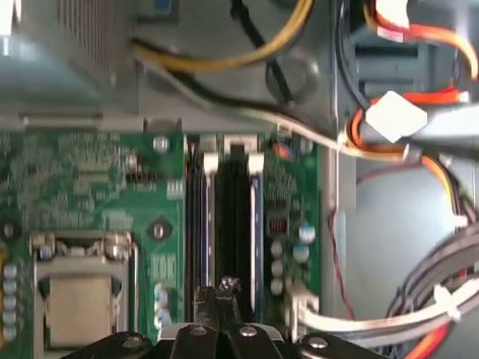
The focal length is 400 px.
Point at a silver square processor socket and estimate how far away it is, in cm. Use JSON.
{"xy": [80, 301], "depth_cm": 19.5}
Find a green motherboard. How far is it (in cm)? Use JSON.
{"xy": [5, 235], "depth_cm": 20.0}
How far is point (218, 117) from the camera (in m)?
0.21
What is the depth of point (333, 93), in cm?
21.3
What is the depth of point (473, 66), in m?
0.13
